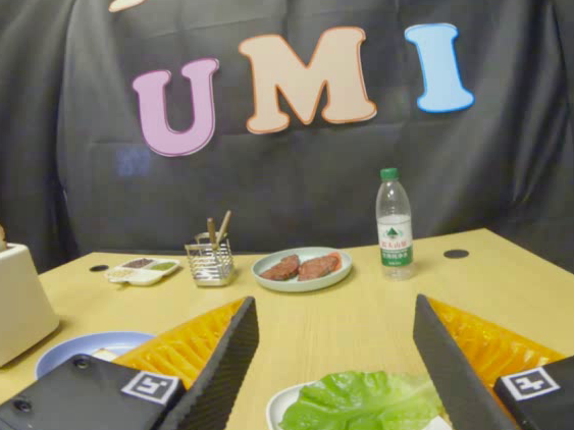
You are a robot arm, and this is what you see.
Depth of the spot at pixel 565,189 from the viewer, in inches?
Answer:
I'd say 30 inches.
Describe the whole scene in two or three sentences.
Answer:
A light wood-coloured table holds plates of food, including cooked meat and lettuce, along with a bottle and a small wire basket with utensils. Behind it hangs a dark cloth with the large letters U, M and I on it. Two gripper fingers with orange inner parts and black-and-white markers reach in from the bottom of the view.
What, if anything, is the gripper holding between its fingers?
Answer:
The gripper is not holding anything.
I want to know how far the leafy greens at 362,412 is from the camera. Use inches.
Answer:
I'd say 10 inches.
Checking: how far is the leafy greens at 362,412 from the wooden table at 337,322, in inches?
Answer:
Roughly 9 inches in a straight line.
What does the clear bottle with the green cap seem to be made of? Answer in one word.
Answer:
Plastic
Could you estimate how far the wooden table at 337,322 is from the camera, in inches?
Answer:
Somewhere near 19 inches.
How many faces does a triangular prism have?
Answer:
A triangular prism has five faces.
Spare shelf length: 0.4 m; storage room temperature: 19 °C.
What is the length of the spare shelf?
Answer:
0.4 m
